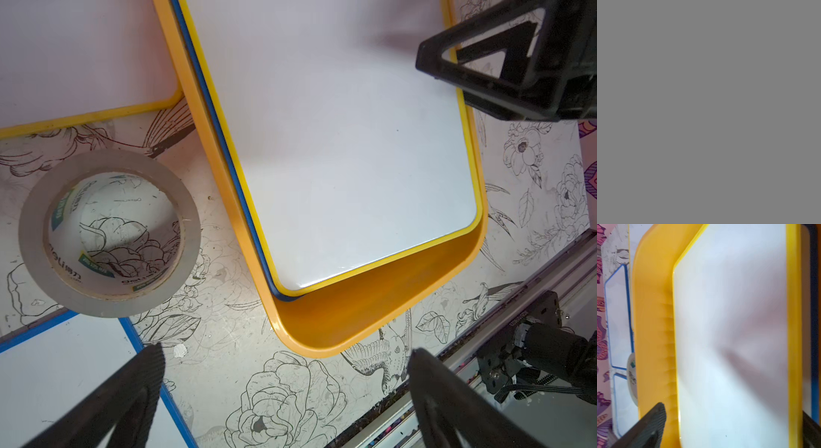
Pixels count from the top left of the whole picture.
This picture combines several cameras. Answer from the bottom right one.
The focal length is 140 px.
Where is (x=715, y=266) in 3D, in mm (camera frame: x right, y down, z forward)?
(7, -67, 141)

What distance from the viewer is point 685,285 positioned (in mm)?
202

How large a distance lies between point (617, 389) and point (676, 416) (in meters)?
0.403

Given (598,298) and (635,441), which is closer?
(635,441)

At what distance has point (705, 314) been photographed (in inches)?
6.36

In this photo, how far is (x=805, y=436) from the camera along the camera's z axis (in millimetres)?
69

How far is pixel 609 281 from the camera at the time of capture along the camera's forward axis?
538 mm

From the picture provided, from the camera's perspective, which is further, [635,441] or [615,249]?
[615,249]

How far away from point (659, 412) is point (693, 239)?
179 mm

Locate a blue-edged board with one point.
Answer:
(815, 319)

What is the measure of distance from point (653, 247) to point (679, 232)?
0.040m

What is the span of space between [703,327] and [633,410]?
1.390 feet

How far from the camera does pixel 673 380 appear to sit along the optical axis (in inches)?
9.78

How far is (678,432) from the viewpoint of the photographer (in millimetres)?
254

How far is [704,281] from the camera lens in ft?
0.527

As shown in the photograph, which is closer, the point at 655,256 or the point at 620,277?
the point at 655,256

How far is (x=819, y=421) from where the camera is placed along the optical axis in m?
0.104

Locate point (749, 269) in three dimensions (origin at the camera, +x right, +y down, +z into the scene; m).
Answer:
(0.032, -0.049, 0.103)
